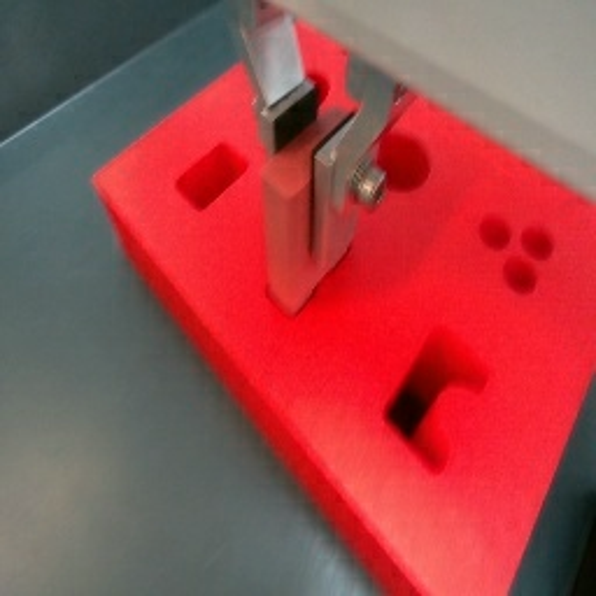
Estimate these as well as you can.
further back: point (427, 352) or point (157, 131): point (157, 131)
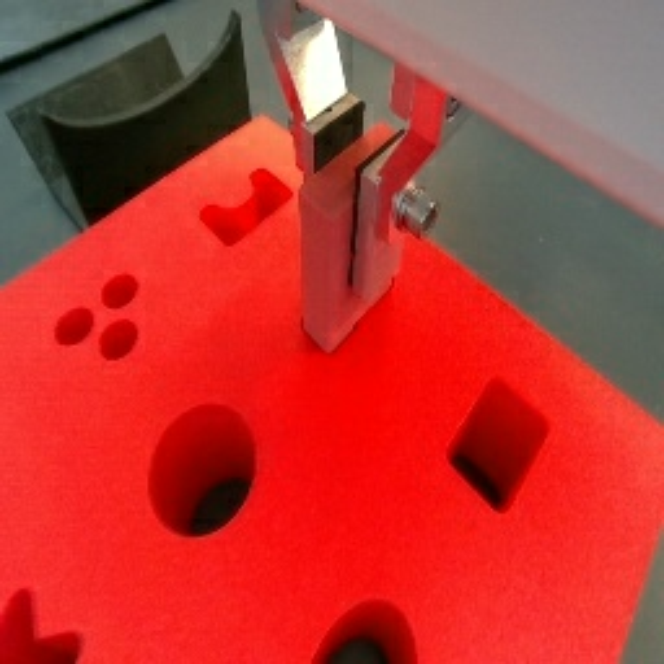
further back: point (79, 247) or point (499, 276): point (499, 276)
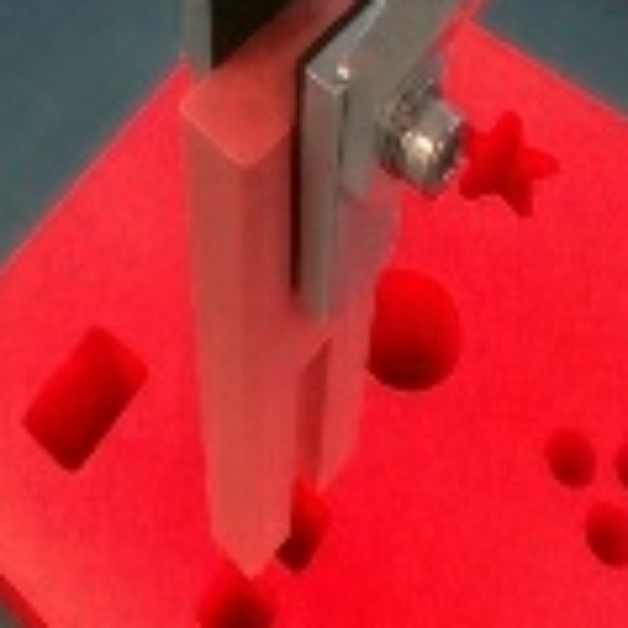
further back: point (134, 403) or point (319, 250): point (134, 403)
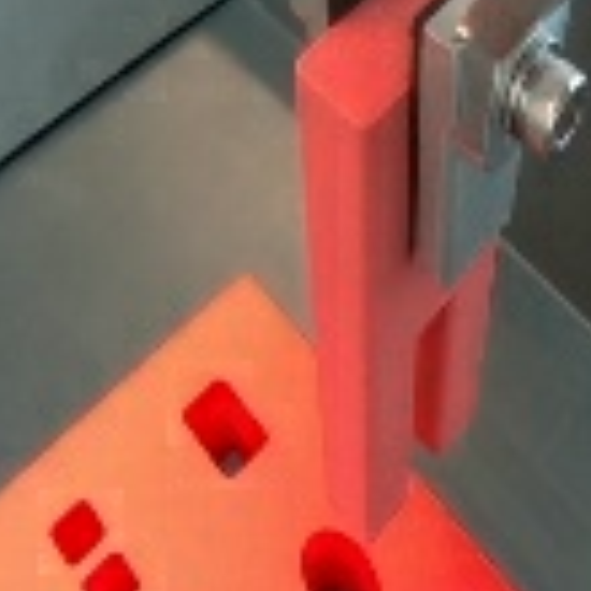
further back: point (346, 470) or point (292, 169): point (292, 169)
